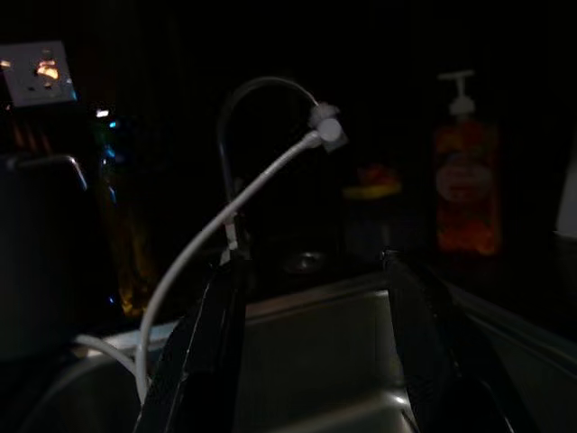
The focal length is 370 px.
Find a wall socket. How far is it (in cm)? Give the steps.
Pixel: (34, 68)
Edges: (33, 42), (40, 104)
Apparent size = √((40 − 33)² + (104 − 42)²) = 62 px
Actual size ≈ 8.5 cm
Distance from the camera = focal length × actual size ÷ apparent size = 370 × 8.5 ÷ 62 = 50.7 cm
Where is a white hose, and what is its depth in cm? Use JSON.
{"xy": [311, 140], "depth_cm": 46.6}
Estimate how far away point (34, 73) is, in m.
0.525
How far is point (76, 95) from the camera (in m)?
0.540
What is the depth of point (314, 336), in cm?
54.1
